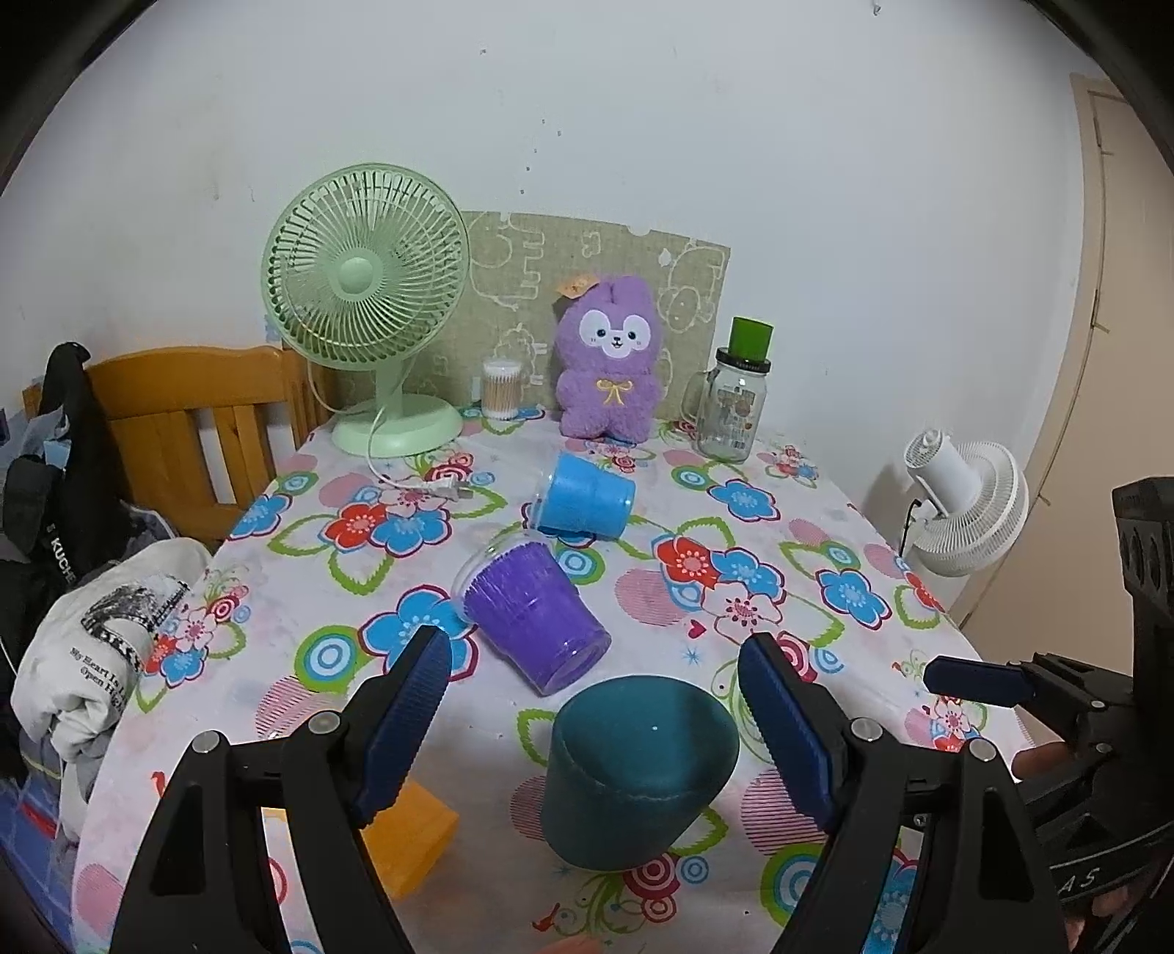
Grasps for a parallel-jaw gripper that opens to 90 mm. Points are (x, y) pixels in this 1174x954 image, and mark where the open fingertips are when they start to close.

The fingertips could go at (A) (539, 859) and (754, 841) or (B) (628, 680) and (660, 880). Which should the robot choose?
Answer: B

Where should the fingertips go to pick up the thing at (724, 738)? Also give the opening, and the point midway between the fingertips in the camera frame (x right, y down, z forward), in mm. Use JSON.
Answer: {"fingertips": [[532, 724], [735, 813]], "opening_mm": 85, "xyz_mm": [15, 95, 145]}

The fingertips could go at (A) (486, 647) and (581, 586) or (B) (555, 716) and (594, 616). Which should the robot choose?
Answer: A

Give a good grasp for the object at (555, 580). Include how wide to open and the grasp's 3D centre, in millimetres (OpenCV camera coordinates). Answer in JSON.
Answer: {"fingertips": [[490, 648], [583, 591]], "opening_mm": 74, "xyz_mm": [-30, 62, 260]}

